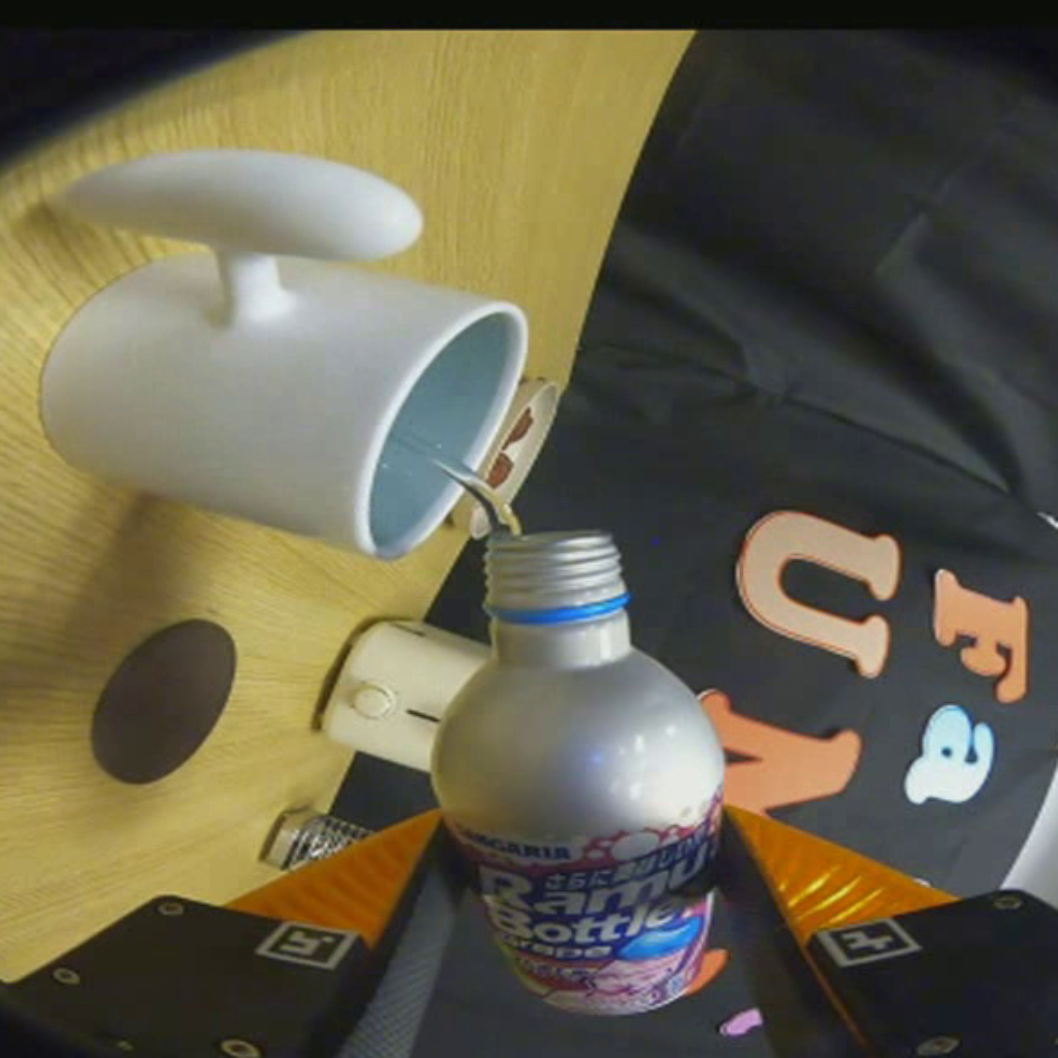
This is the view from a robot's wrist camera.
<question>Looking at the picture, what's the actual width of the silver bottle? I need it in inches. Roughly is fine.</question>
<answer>about 2 inches</answer>
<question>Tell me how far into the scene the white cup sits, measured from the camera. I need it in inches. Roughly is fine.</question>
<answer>about 3 inches</answer>
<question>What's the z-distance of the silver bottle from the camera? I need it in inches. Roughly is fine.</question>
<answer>about 4 inches</answer>
